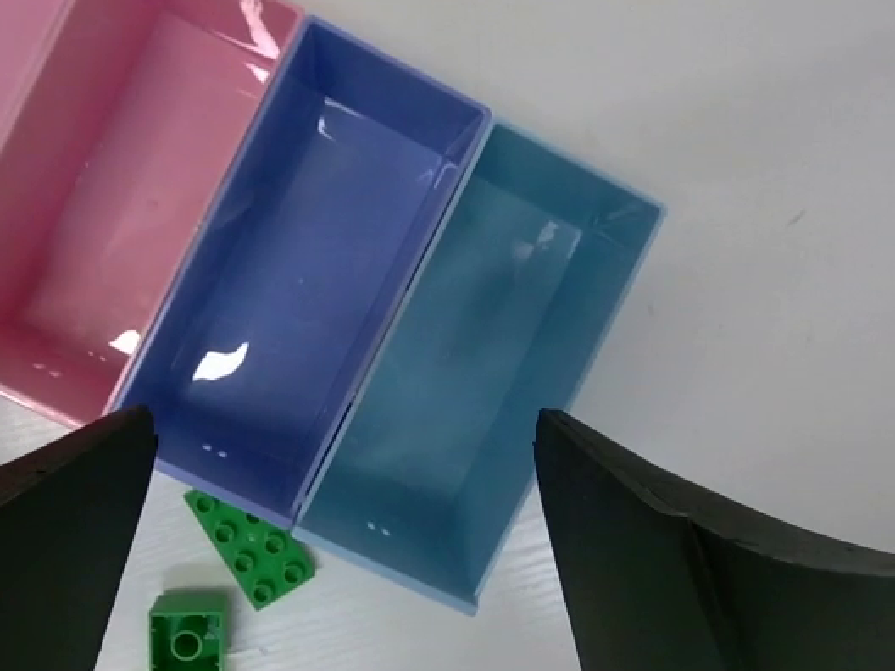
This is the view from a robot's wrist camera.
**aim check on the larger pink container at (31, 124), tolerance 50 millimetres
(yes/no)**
No

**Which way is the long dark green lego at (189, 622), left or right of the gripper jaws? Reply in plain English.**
Confirmed: left.

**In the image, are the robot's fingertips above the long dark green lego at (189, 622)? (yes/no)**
Yes.

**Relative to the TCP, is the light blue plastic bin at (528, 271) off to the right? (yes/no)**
Yes

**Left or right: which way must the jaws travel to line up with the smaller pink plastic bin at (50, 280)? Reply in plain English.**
Looks like left.

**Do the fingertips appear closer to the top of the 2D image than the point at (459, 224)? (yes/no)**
No.

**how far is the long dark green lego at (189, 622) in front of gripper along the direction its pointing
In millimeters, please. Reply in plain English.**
10 millimetres from the fingertips.

